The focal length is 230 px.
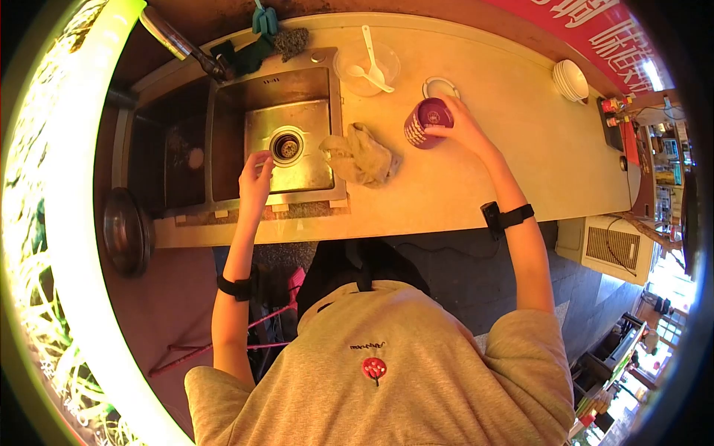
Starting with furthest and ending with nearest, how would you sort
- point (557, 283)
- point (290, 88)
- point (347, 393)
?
point (557, 283), point (290, 88), point (347, 393)

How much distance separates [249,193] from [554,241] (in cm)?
219.8

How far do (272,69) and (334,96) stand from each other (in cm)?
19.1

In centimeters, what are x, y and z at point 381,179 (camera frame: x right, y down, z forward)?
(6.2, -9.2, 46.3)

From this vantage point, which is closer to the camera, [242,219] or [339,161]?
[242,219]

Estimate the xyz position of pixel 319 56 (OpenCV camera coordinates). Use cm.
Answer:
(-8.0, -42.9, 46.6)

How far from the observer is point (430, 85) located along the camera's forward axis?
459 mm

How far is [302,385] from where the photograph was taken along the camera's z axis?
17.4 centimetres

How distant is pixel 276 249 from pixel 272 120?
2.960 ft

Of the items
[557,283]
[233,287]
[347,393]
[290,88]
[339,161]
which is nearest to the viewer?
[347,393]

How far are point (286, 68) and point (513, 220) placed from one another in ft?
1.97

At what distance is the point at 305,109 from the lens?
2.188ft

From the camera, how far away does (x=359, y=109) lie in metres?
0.48

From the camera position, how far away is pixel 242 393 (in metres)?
0.18

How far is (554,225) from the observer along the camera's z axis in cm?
134.7

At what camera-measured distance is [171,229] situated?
1.664 feet

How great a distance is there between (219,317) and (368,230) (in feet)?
1.18

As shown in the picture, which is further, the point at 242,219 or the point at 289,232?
the point at 289,232

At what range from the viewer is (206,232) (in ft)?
1.69

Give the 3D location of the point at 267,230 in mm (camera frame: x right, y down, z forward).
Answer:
(-197, 14, 516)

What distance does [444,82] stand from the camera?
0.46 m

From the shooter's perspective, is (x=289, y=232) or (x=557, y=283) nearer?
(x=289, y=232)

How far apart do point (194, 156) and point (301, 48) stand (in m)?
0.54
